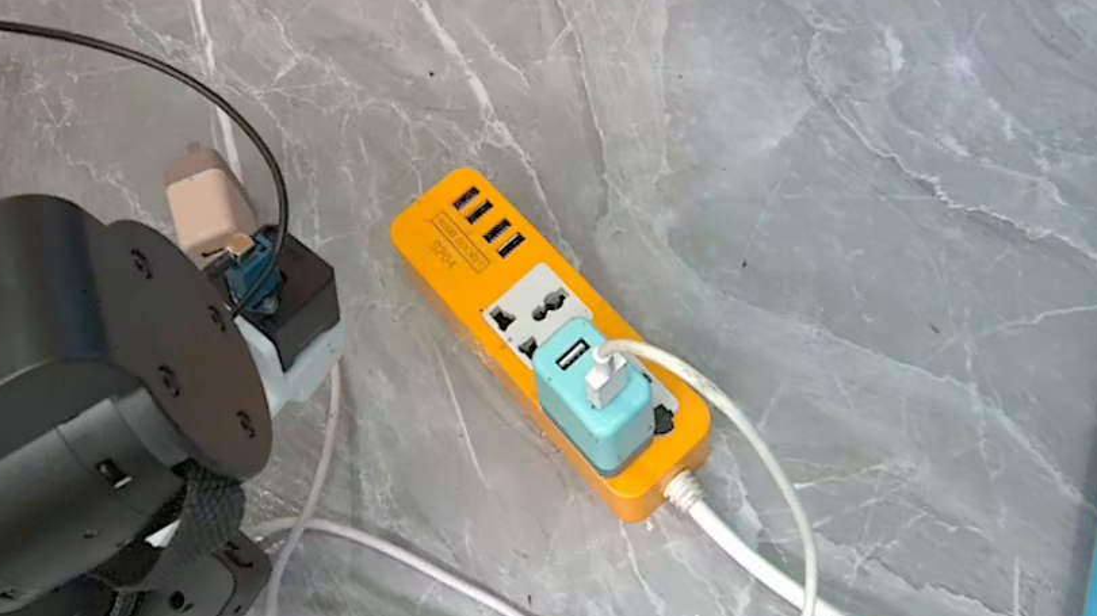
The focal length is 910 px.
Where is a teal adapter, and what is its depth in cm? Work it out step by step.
Location: (607, 429)
Endpoints: (560, 427), (634, 360)
Apparent span = sqrt((634 - 560)^2 + (427 - 360)^2) = 100 px
Actual span: about 3.3 cm
Depth = focal length * actual span / apparent span = 910 * 3.3 / 100 = 30.0 cm
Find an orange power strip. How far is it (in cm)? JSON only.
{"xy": [481, 255], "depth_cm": 38.8}
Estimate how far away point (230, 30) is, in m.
0.50
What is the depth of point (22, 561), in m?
0.18
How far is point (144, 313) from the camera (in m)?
0.18
